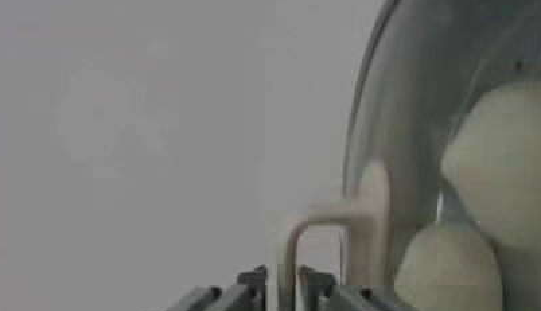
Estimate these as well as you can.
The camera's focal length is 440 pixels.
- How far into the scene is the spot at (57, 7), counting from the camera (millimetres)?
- 502 millimetres
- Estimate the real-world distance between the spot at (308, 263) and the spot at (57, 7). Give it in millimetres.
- 409 millimetres
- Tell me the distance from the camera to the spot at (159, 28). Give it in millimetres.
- 510 millimetres
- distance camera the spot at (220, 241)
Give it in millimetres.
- 501 millimetres
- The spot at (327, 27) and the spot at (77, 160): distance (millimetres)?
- 325 millimetres
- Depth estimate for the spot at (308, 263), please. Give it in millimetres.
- 510 millimetres
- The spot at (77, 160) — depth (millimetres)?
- 494 millimetres
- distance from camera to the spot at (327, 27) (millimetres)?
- 524 millimetres
